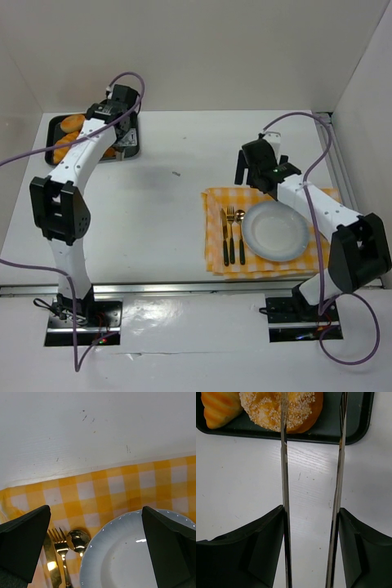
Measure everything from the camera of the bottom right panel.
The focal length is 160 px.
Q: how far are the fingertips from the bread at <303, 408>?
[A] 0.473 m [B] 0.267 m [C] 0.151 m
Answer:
[C]
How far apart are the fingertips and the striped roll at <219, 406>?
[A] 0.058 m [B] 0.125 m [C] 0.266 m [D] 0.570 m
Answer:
[C]
